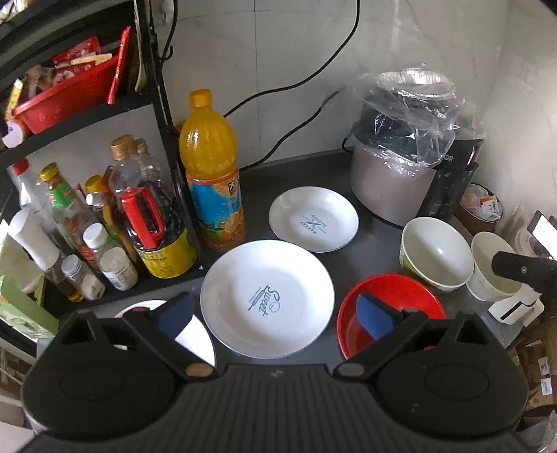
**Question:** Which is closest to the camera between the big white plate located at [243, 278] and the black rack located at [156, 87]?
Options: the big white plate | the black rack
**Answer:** the black rack

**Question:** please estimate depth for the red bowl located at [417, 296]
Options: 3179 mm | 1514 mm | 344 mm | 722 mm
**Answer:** 344 mm

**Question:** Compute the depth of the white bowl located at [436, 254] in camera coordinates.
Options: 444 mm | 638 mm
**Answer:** 444 mm

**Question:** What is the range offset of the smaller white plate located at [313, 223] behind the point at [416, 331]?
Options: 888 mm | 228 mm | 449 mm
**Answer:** 449 mm

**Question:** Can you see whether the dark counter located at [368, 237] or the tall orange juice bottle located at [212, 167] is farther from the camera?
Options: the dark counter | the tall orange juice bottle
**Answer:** the dark counter

